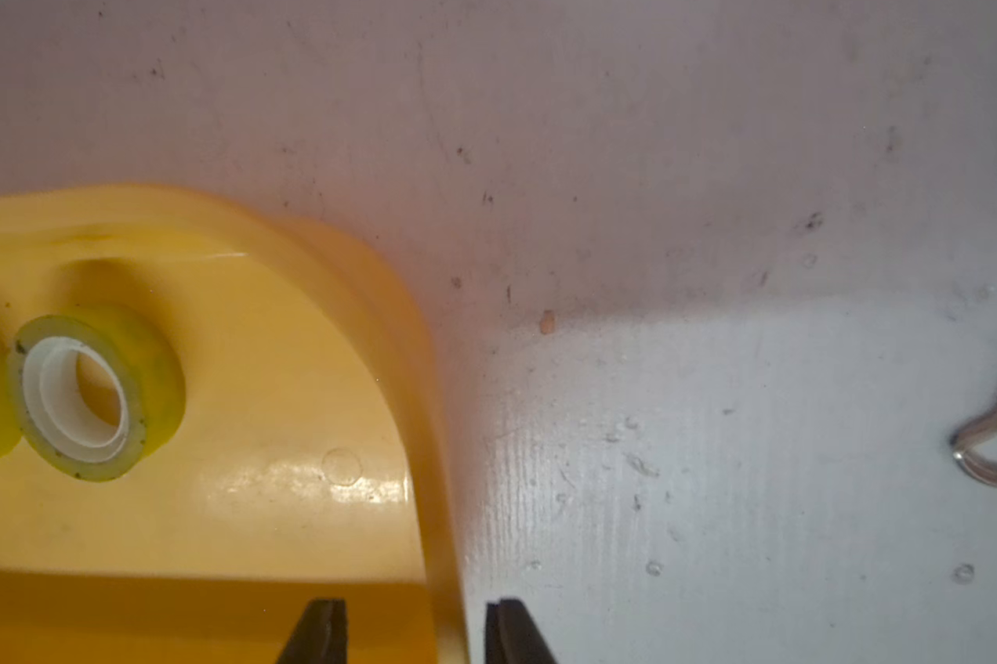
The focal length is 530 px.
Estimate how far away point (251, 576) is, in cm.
17.6
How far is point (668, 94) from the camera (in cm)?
12.3
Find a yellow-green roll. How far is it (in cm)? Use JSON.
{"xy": [92, 448], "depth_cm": 15.4}
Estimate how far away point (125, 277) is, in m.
0.150
